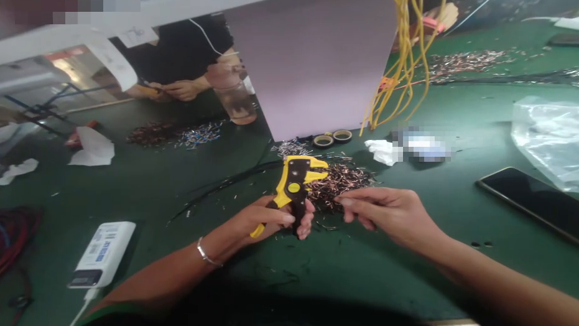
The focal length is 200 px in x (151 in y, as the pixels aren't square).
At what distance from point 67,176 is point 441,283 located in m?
0.941

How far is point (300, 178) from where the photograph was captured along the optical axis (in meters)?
0.282

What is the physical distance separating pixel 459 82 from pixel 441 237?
1.996 ft

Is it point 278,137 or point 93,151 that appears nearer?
point 278,137

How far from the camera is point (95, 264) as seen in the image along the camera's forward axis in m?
0.330

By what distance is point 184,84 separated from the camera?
66.9cm

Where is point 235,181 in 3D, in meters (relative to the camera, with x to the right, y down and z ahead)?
(-0.128, 0.058, 0.452)

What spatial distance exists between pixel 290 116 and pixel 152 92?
0.533m

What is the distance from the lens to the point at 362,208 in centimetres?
24.3

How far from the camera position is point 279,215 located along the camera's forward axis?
0.259 metres

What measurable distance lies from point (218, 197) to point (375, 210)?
0.322 m

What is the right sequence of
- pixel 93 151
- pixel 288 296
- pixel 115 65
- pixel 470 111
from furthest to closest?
pixel 93 151 → pixel 470 111 → pixel 288 296 → pixel 115 65

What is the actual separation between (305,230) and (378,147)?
0.279 m

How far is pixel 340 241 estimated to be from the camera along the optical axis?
329mm

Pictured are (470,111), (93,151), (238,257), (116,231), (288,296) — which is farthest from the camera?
(93,151)

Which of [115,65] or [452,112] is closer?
[115,65]

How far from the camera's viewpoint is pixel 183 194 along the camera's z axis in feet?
1.471

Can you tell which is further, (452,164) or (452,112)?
(452,112)

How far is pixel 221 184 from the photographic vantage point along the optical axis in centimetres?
45.2

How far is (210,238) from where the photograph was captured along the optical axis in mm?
281

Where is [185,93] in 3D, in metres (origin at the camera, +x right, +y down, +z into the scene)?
(-0.355, -0.309, 0.675)

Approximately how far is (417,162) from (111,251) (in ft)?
2.136

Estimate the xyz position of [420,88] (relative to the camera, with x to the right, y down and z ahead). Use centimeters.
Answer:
(36.0, -26.6, 58.7)
